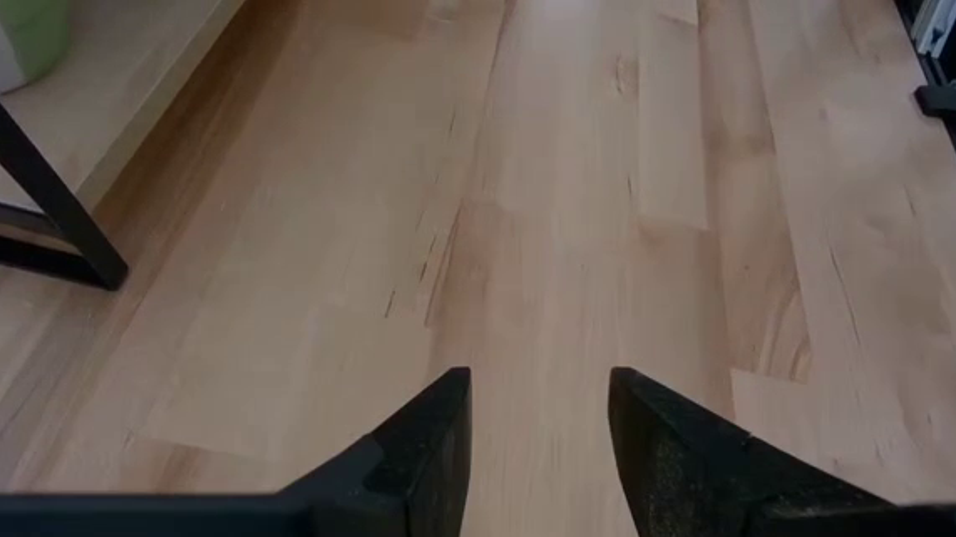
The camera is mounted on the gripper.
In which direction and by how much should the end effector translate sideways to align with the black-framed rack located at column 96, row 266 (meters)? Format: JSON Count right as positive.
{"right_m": -0.155}
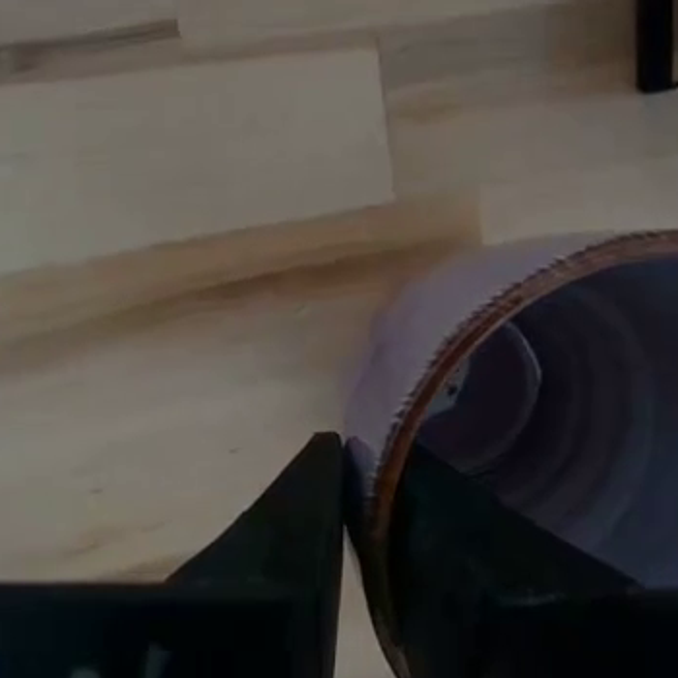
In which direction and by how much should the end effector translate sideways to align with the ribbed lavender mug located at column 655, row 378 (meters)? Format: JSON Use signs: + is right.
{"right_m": 0.064}
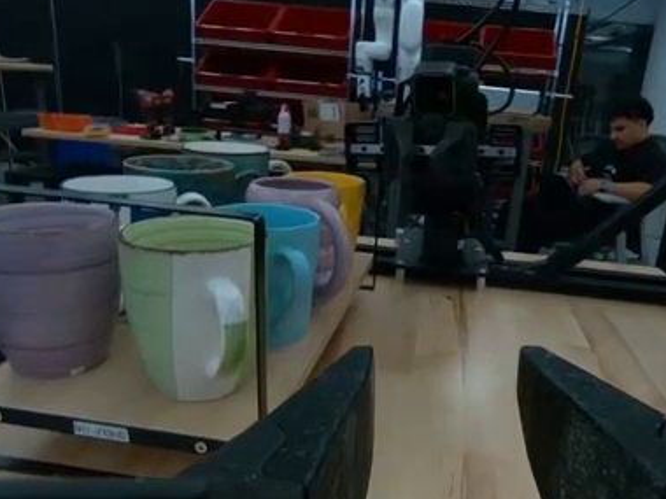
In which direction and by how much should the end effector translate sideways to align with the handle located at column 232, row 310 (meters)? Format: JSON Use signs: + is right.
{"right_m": -0.107}
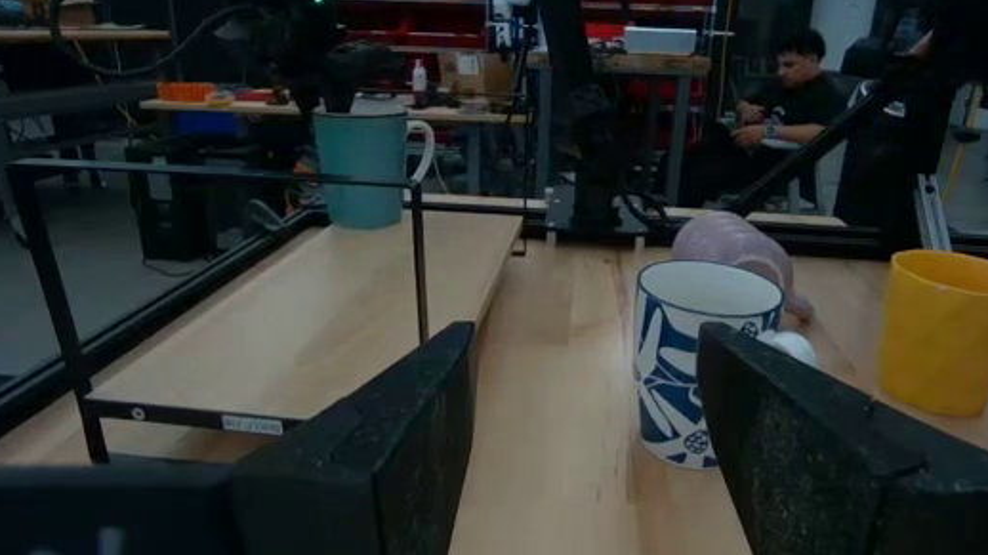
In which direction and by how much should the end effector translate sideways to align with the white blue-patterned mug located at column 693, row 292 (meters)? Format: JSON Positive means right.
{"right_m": 0.077}
